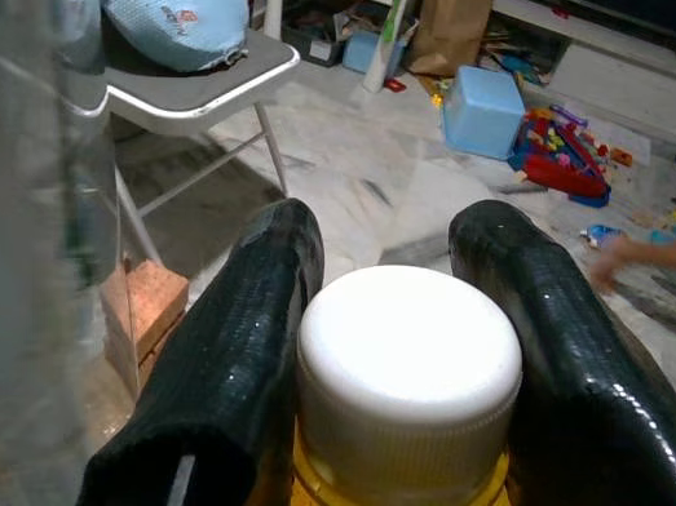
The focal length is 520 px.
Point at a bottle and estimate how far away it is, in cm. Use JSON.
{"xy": [407, 382], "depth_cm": 5.9}
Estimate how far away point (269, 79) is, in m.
0.990
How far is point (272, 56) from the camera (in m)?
1.041
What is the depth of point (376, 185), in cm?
149.0
